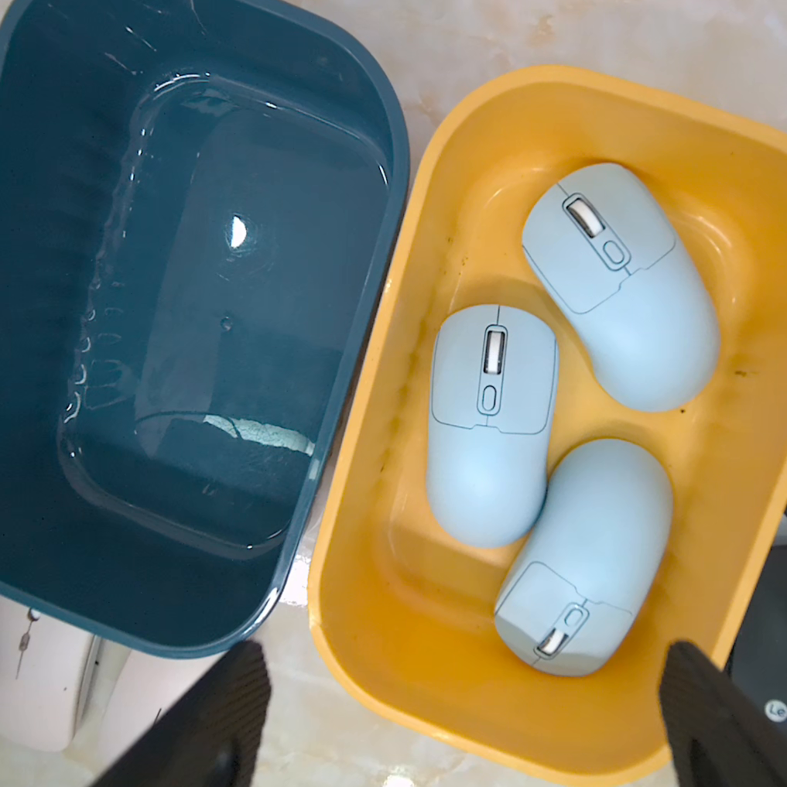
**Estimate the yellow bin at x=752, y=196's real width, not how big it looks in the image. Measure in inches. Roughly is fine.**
Maybe 6 in.

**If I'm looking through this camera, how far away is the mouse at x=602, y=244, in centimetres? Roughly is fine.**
I'd say 21 cm.

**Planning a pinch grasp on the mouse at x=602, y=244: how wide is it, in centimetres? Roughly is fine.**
5 cm, roughly.

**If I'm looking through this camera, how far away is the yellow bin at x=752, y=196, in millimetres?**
Roughly 210 mm from the viewpoint.

